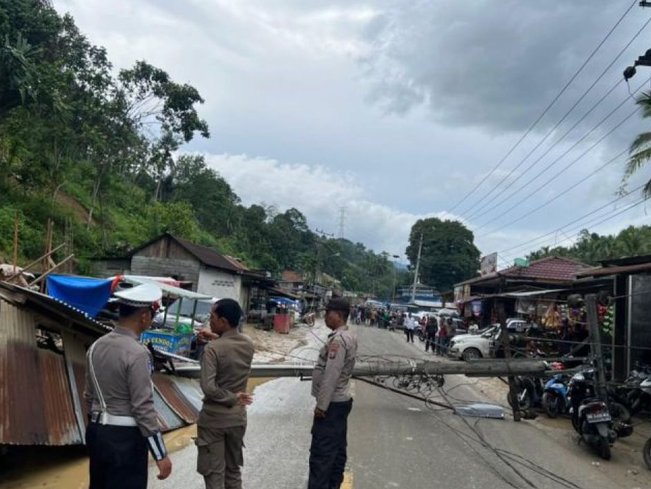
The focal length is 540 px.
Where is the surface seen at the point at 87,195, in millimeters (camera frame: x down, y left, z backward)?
(-3479, 17043, -37667)

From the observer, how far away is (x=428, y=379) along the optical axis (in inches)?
418

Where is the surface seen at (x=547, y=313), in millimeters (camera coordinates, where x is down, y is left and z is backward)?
(2484, -7895, -19553)

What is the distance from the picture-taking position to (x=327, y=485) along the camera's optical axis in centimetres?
488

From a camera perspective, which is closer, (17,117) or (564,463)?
(564,463)

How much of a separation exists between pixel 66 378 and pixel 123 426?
3.65 metres

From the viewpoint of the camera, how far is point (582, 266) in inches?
1109

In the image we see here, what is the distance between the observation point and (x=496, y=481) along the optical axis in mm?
6221

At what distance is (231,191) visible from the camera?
228 ft

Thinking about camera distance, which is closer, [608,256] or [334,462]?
[334,462]

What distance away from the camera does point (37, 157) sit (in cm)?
2788

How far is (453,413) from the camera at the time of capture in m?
10.1

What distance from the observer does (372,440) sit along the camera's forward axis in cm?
771

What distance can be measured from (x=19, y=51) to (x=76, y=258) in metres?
11.1

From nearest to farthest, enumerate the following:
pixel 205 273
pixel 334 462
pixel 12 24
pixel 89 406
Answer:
pixel 89 406
pixel 334 462
pixel 12 24
pixel 205 273

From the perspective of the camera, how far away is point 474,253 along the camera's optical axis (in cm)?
8059

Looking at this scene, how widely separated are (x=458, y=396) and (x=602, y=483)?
5.99 m

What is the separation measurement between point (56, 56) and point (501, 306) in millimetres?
32447

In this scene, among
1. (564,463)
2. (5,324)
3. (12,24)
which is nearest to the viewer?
(5,324)

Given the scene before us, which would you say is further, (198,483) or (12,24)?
(12,24)

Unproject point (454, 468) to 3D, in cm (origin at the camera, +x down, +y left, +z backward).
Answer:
(274, -157, -661)

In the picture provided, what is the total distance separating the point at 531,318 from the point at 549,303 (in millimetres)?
1978

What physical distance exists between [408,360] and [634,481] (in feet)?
14.4
